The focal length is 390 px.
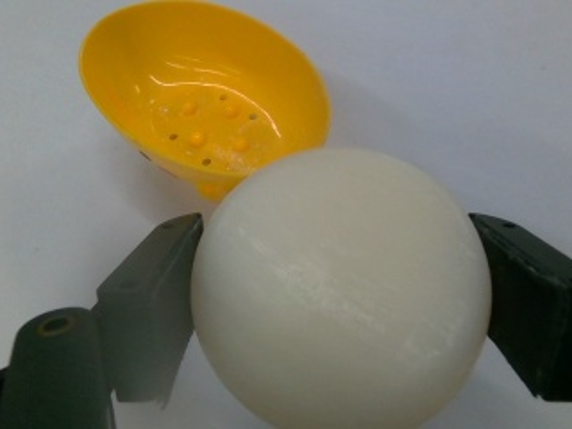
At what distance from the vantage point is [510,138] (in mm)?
189

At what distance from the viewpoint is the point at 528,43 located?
8.51 inches

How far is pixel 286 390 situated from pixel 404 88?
187mm

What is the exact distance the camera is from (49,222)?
0.202 meters

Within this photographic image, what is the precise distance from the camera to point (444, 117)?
0.658 ft

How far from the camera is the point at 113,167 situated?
21.4cm

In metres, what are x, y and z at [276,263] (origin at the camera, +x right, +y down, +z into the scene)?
(-0.002, 0.009, 0.075)

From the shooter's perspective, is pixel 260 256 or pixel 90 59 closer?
pixel 260 256

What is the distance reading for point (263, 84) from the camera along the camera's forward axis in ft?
0.607

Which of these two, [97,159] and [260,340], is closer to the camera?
[260,340]

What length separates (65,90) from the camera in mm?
246

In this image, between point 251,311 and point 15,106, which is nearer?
point 251,311

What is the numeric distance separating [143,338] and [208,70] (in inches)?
6.27

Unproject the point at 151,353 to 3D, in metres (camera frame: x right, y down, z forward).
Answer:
(-0.023, 0.024, 0.068)

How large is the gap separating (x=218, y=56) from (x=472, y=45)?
5.73 inches

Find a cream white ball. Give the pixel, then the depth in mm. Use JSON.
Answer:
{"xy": [342, 288], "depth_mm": 71}

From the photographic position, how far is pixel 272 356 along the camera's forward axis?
7.1 centimetres

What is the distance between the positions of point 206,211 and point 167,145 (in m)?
0.036
